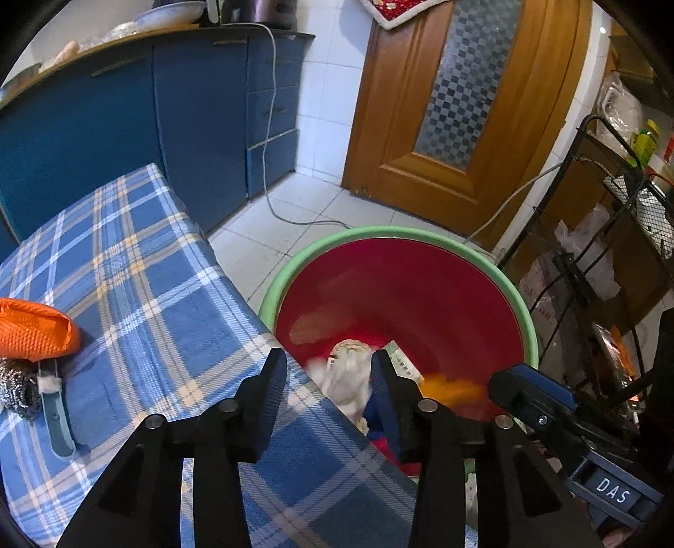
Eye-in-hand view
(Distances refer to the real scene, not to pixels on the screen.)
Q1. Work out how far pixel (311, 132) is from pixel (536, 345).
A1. 129.5 cm

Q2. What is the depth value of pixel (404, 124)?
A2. 89.4 cm

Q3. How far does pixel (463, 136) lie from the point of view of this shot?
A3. 84.2 cm

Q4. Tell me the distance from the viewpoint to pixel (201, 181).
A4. 75.6 cm

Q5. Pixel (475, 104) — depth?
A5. 71.9 cm

